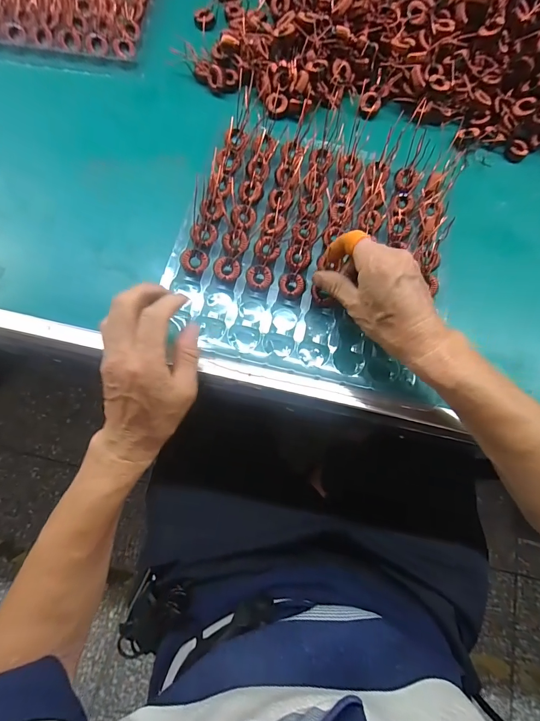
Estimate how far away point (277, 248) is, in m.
0.360
